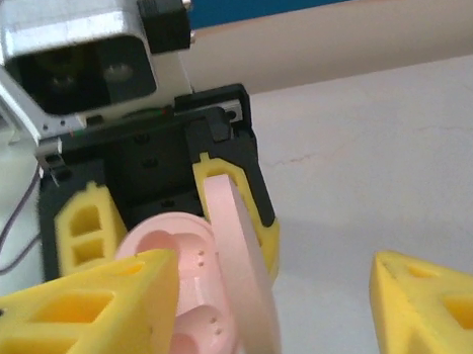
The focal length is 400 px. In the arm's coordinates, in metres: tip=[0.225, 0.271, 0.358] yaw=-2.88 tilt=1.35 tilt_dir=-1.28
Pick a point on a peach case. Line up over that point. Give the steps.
Peach case: pixel (216, 319)
Going straight down, the gripper lands at: (281, 298)
Offset right in the picture ≈ -0.024 m
Offset up in the picture ≈ 0.008 m, after correcting for the viewing angle (in raw pixels, the point is below the landing spot)
Picture right, in the arm's axes = (cos(yaw), sin(yaw)) = (cos(-2.88), sin(-2.88)) = (-0.966, -0.259)
Picture up, in the arm's axes = (-sin(yaw), cos(yaw)) = (0.259, -0.966)
Move = offset right × picture right + offset up × picture up = -0.024 × (-0.966, -0.259) + 0.008 × (0.259, -0.966) = (0.025, -0.002) m
New position = tip + move = (0.225, 0.271) + (0.025, -0.002) = (0.250, 0.269) m
Distance to move = √(0.025² + (-0.002)²) = 0.025 m
Lined up already (within 0.02 m)? 0.025 ≥ 0.02, so no
